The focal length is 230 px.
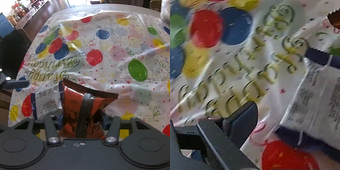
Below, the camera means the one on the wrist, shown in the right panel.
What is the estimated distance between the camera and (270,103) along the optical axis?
0.20 m

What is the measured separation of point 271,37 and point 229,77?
58mm

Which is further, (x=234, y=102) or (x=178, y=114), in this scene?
(x=178, y=114)

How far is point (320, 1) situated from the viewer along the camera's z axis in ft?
0.74

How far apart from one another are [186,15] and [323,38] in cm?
17.8

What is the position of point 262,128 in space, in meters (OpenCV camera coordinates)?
(0.005, 0.037, 0.197)

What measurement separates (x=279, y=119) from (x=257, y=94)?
0.104 feet

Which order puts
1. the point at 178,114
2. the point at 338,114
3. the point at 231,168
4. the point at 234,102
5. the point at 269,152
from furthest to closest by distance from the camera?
the point at 178,114 > the point at 234,102 > the point at 269,152 > the point at 338,114 > the point at 231,168

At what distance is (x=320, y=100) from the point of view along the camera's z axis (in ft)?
0.57

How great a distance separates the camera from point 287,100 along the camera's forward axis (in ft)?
0.65

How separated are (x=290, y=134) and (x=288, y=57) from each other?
2.83 inches

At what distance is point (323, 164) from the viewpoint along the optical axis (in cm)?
16.8

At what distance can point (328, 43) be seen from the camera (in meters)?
0.20

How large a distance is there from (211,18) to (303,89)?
0.15 metres

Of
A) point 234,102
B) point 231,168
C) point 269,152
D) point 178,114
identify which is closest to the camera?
point 231,168

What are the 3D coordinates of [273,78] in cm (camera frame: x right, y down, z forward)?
(1.7, -0.6, 21.1)

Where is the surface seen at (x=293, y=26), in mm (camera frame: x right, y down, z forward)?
(37, -58, 225)

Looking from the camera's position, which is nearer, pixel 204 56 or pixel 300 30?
pixel 300 30

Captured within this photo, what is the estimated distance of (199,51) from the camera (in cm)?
25.9

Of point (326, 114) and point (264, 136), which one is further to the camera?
point (264, 136)

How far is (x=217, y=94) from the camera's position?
22.9cm

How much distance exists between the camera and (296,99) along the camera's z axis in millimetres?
181

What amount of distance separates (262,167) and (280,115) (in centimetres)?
4.7
